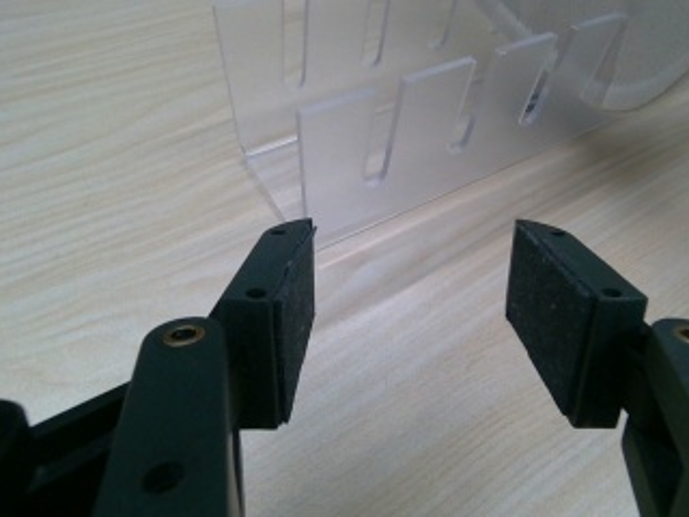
1. Check if point column 647, row 188 is closer to camera than point column 584, row 455.
no
2. Less than 100 millimetres from the camera: is that where point column 655, row 113 is?
no
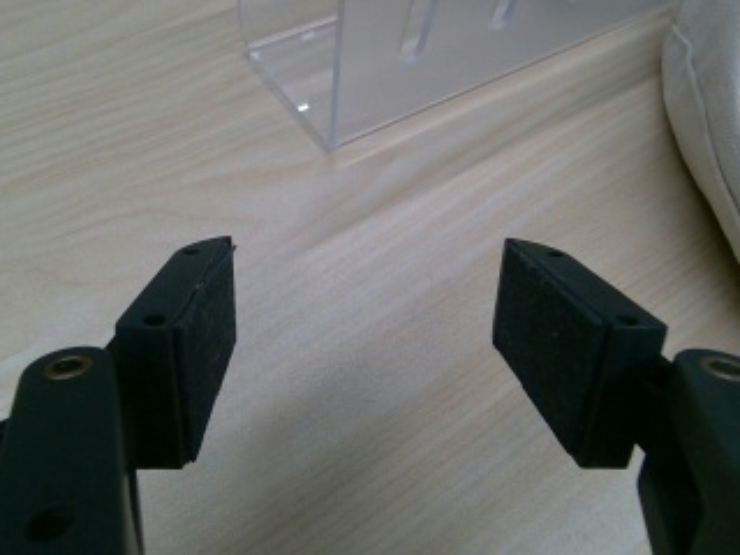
3. Check if point column 354, row 361 is closer to camera than point column 264, row 95.
yes
4. Less than 380 millimetres from the camera: is that where point column 287, row 243 is?
yes
